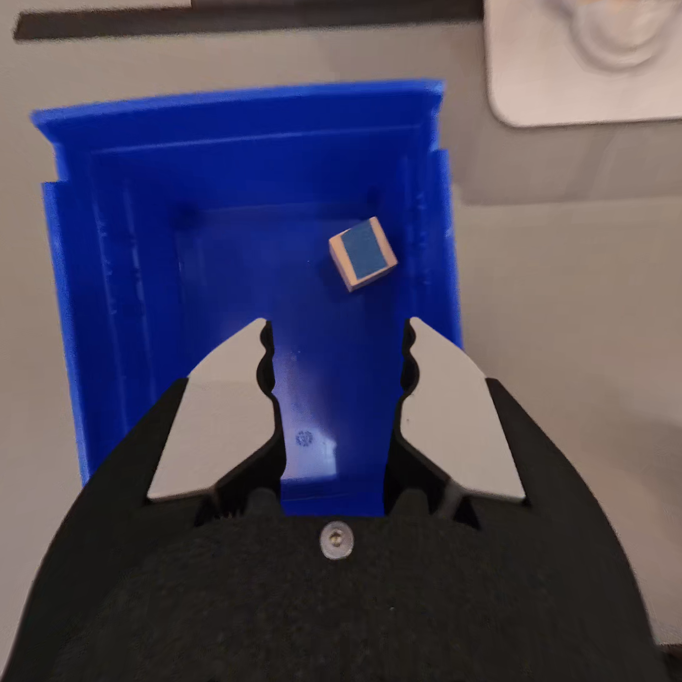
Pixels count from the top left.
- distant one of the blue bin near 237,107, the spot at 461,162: the spot at 461,162
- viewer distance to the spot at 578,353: 26 centimeters
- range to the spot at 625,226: 25 centimeters
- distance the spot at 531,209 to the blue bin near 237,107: 25 centimeters
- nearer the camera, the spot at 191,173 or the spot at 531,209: the spot at 191,173
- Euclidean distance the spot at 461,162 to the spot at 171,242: 26 centimeters
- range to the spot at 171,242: 24 centimeters
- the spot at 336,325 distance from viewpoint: 25 centimeters
